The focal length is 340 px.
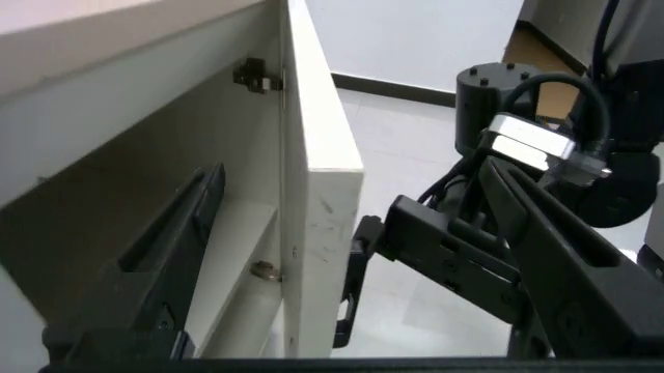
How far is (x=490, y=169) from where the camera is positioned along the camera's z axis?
12.0 centimetres

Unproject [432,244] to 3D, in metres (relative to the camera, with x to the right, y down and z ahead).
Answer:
(0.065, 0.036, 0.223)

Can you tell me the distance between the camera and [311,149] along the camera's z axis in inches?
4.02

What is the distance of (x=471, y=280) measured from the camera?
0.22 meters

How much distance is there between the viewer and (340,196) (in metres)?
0.10

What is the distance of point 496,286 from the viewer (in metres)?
0.21

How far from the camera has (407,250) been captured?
23.8cm

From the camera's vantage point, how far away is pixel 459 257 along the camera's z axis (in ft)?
0.71

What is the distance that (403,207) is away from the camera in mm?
228

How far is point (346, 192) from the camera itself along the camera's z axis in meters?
0.10
